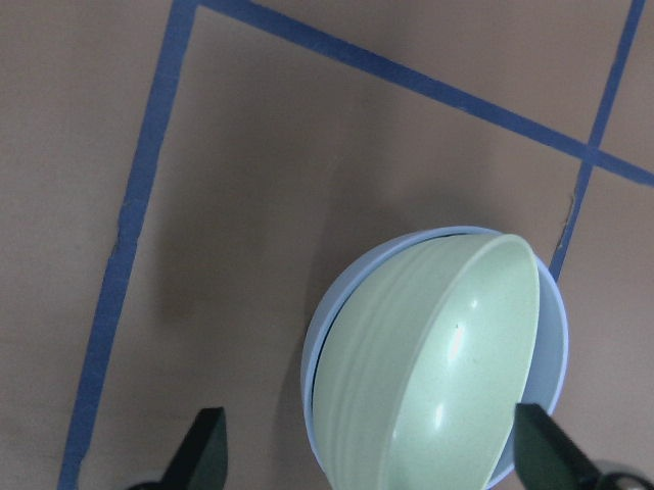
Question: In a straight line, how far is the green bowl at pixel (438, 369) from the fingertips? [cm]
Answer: 10.4

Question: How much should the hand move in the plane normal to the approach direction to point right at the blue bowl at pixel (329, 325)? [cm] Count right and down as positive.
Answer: -1.3, -2.3

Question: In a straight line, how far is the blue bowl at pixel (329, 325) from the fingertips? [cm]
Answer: 4.0

